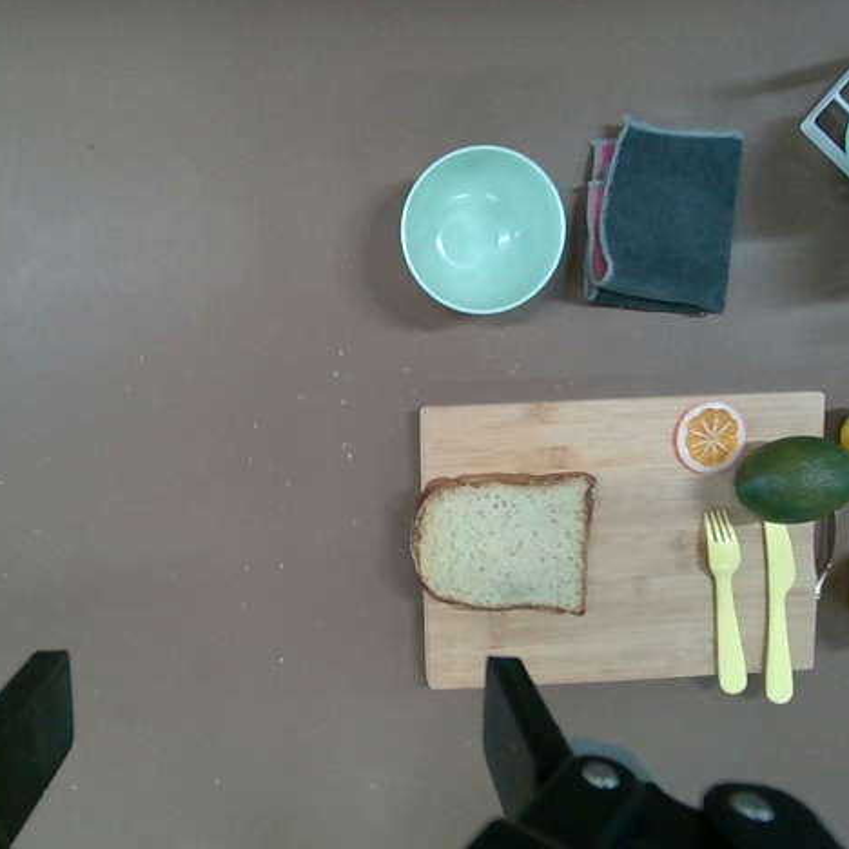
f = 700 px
Going 49 centimetres along the direction the fingers point: short of the bread slice at (497,539) still? Write 1 for yes and 0 for no.
0
Before grasping the bread slice at (497,539), should you move the gripper right? Write 1 for yes and 0 for no.
1
